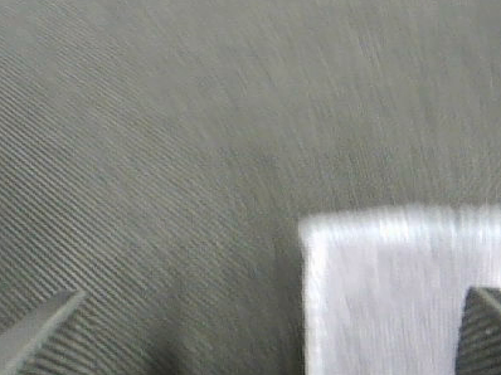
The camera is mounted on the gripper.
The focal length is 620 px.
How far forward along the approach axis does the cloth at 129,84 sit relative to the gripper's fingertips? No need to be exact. 16 cm ahead.
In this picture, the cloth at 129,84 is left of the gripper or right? Easy: left.
